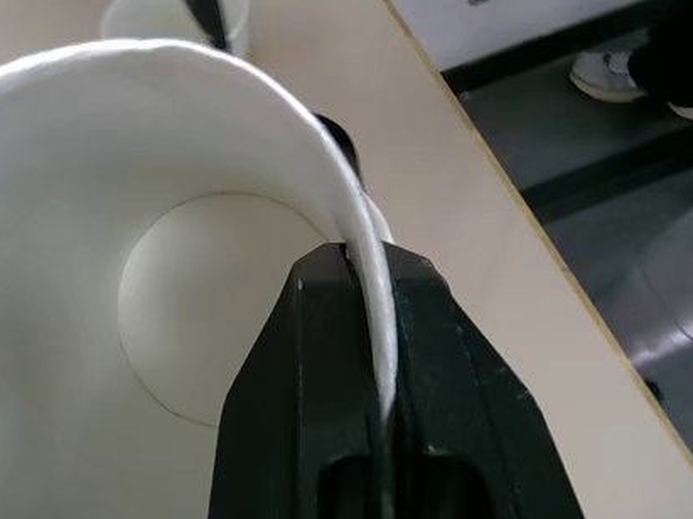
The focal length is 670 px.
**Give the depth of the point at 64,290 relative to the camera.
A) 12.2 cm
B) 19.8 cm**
A)

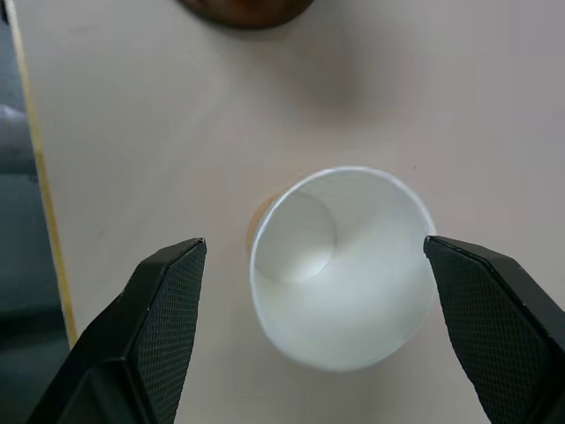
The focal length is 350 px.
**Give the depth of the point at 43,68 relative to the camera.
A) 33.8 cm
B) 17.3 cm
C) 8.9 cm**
B)

